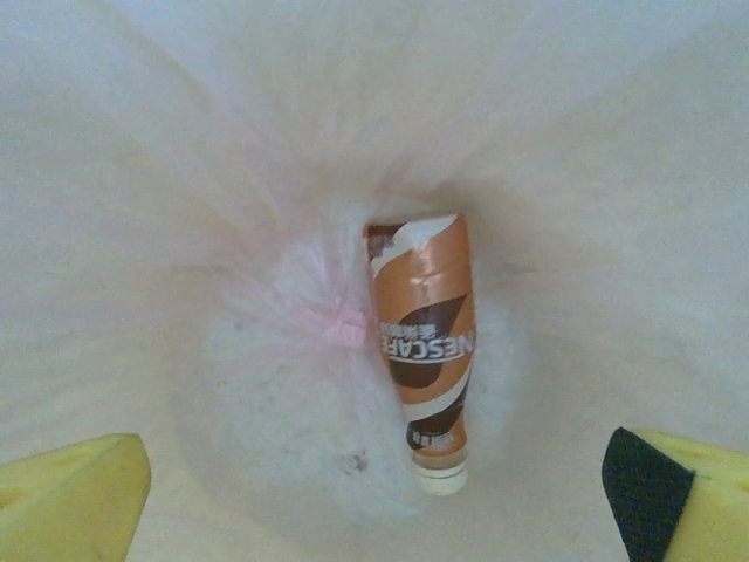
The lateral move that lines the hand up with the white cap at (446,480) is 0.04 meters to the right.
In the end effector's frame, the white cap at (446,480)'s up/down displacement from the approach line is 0.16 meters down.
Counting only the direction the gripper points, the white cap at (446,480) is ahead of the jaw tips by 0.13 meters.
